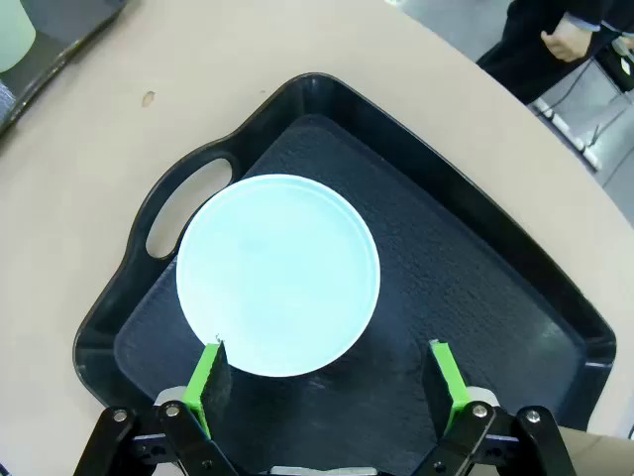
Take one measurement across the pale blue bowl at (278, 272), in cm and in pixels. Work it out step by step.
Physical span: about 11.2 cm
Edges: (197, 213), (359, 335)
Span in the image = sqrt((359 - 197)^2 + (335 - 213)^2) = 203 px
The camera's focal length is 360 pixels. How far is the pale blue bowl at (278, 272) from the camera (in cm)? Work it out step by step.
Distance from the camera = focal length * physical span / span in the image = 360 * 11.2 / 203 = 19.9 cm
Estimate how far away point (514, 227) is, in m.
0.255
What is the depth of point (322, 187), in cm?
20.2
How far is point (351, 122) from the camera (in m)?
0.269
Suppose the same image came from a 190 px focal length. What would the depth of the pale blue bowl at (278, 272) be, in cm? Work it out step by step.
Distance from the camera = focal length * physical span / span in the image = 190 * 11.2 / 203 = 10.5 cm
